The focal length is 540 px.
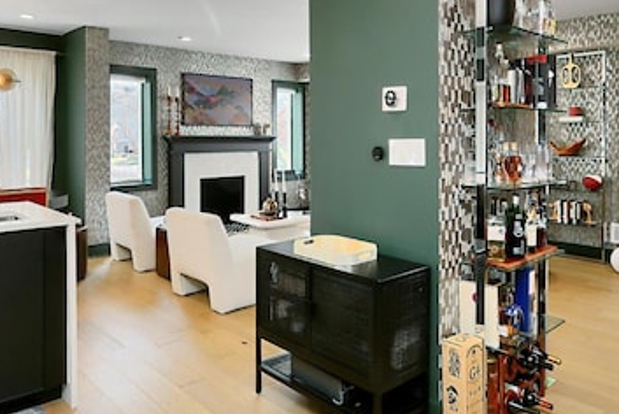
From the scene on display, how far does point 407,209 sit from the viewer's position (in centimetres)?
271

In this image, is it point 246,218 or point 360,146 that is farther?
point 246,218

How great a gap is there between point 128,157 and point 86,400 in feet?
15.5

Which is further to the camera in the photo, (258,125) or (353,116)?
(258,125)

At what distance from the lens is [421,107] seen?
2.61m

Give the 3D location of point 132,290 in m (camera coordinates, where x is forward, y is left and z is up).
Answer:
(5.08, 1.65, -0.77)

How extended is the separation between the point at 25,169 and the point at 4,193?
1.65 feet

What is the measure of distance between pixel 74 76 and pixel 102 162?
1077 mm

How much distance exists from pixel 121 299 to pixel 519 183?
3540 mm

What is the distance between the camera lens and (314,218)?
10.7ft

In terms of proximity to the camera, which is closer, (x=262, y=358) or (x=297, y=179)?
(x=262, y=358)

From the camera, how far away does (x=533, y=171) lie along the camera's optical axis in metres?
2.91

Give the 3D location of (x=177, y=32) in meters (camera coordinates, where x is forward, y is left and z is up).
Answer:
(6.37, 1.57, 2.09)

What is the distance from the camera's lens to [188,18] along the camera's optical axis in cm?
561

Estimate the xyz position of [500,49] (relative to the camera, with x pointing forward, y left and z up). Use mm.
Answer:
(2741, -984, 810)

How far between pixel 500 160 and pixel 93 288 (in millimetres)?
3969

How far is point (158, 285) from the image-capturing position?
5.27m

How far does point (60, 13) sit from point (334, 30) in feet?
12.1

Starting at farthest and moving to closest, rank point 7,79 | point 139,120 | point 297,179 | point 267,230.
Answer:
1. point 297,179
2. point 139,120
3. point 267,230
4. point 7,79

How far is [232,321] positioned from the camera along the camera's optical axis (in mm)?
4252

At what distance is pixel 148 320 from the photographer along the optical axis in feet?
13.9

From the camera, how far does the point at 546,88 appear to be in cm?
287

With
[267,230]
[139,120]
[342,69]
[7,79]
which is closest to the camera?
[342,69]
